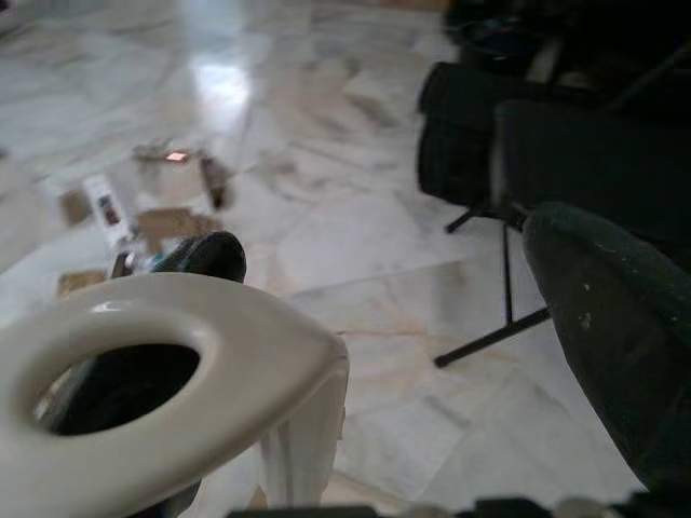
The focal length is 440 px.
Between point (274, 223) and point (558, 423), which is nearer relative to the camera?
point (558, 423)

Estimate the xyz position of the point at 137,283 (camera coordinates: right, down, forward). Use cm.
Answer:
(-3.5, 0.5, 7.2)

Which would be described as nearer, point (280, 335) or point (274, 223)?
point (280, 335)

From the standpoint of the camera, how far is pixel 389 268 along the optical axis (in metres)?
1.036

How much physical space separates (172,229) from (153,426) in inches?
39.90

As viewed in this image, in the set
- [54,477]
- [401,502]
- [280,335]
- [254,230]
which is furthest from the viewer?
[254,230]

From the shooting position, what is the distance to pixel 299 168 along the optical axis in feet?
4.248

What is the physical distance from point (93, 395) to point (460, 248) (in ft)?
3.532

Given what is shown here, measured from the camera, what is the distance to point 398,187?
4.116 feet

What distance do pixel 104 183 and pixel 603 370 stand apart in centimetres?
129.1

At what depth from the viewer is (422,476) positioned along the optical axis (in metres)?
0.731

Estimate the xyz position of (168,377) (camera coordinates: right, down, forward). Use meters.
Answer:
(-0.026, 0.018, 0.064)

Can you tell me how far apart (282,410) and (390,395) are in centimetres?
80.4

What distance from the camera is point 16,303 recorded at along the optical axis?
931mm

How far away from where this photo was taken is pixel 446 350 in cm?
89.1

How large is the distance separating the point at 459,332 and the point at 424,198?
1.461 feet

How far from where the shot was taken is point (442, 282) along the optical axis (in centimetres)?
101.1

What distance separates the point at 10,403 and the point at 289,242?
1034mm

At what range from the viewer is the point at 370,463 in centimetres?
74.2

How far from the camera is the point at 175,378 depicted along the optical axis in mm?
63

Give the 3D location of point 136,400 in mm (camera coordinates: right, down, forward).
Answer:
(-30, 21, 62)

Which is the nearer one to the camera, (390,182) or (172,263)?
(172,263)

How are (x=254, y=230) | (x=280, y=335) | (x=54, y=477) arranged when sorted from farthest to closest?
(x=254, y=230) → (x=280, y=335) → (x=54, y=477)
